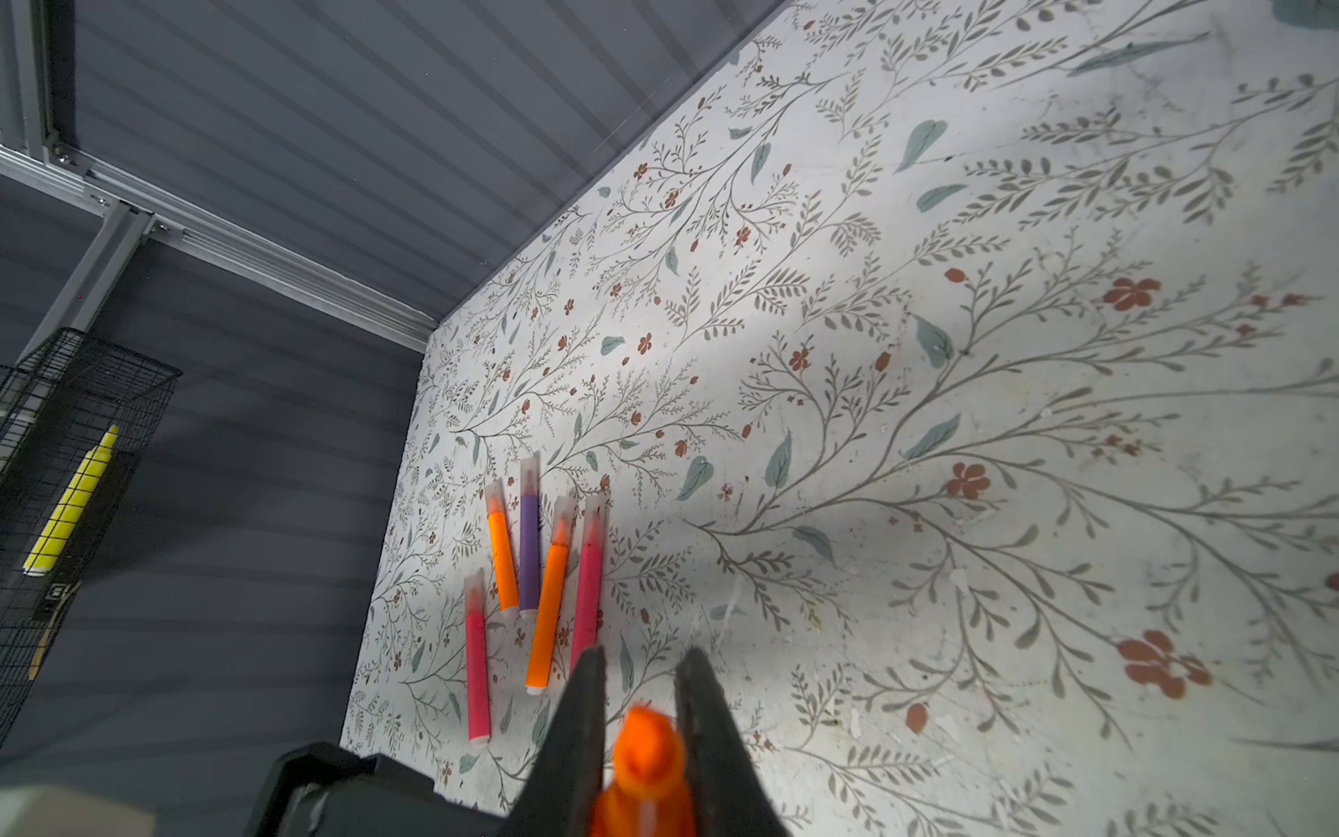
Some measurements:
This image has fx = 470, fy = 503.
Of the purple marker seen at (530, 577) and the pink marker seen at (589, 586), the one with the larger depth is the purple marker.
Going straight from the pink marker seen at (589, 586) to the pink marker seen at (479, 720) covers 15 centimeters.
